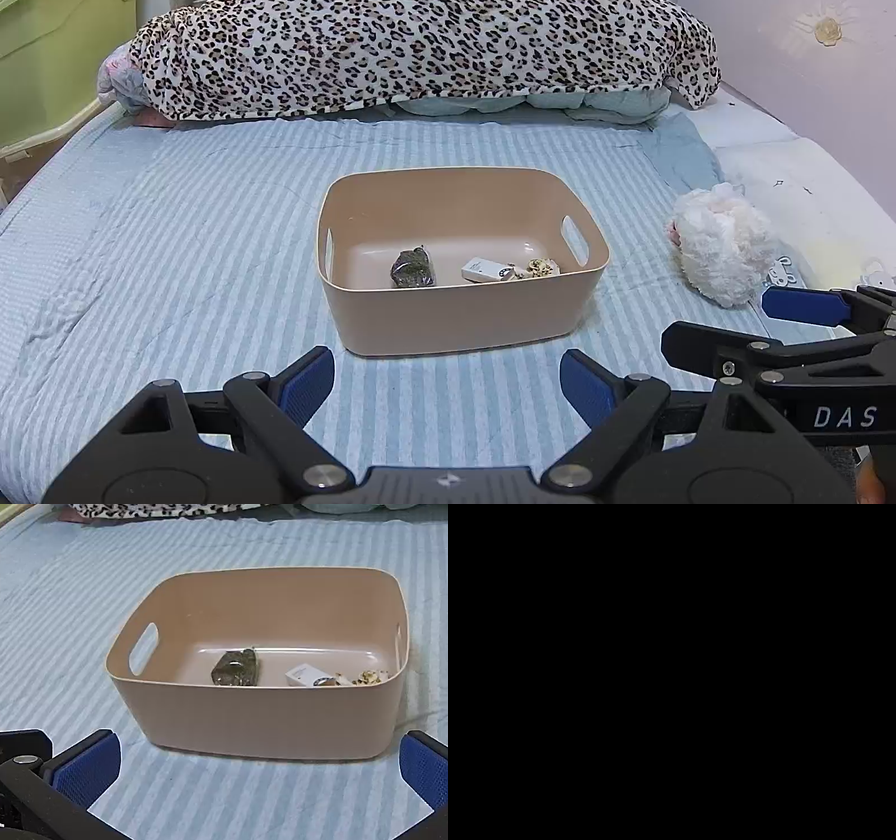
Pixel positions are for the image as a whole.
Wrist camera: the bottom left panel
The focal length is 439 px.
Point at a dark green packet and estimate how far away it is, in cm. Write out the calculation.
Location: (235, 668)
Edge pixels: (214, 667), (259, 667)
Size in the image = 259 - 214 = 45 px
True size ≈ 5.5 cm
Depth = focal length * true size / size in the image = 439 * 5.5 / 45 = 53.7 cm
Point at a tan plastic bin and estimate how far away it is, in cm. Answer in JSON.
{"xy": [257, 720], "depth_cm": 38.7}
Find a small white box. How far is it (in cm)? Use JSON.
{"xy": [307, 674], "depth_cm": 50.0}
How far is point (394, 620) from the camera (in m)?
0.469
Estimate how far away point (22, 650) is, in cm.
64.0
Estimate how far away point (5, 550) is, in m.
1.020
